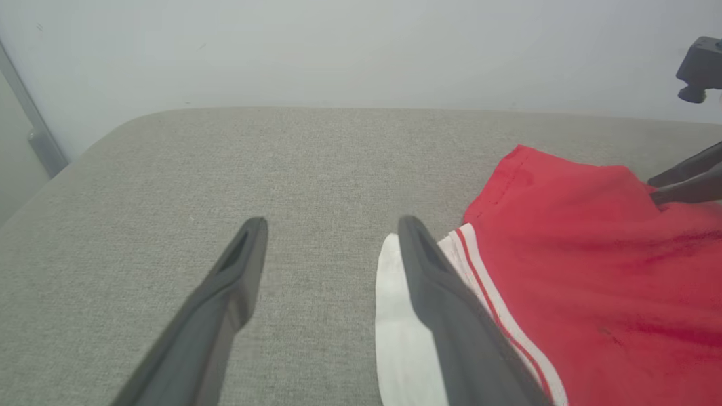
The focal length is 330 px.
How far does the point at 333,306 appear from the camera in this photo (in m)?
0.221

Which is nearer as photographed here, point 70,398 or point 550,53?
point 70,398

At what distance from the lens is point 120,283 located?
0.228 metres

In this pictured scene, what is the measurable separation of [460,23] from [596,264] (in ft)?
1.519

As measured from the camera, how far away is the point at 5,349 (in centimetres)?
19.2

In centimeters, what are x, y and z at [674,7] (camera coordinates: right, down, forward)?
(51.9, -32.3, 54.0)

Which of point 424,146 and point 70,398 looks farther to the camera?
point 424,146

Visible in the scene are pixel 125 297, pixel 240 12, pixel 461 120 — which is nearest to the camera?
pixel 125 297

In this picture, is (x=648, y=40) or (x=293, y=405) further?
(x=648, y=40)

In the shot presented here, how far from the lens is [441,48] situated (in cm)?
58.1

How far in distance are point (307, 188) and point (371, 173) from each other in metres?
0.066

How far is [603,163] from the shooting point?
1.165 feet

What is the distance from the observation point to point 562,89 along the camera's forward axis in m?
0.625

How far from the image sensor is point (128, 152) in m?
0.371

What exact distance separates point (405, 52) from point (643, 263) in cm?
47.4

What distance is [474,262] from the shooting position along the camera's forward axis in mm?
239

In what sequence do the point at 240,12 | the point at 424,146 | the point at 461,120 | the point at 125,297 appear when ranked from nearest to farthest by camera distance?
the point at 125,297
the point at 424,146
the point at 461,120
the point at 240,12

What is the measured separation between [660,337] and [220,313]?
27.0 centimetres

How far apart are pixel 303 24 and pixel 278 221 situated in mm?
423

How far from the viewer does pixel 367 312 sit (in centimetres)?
21.8

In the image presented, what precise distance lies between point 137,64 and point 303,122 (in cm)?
40.6

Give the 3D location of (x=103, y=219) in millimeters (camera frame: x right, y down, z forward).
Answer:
(-225, 15, 276)

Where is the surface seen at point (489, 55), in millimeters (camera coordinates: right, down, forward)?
(223, -257, 588)
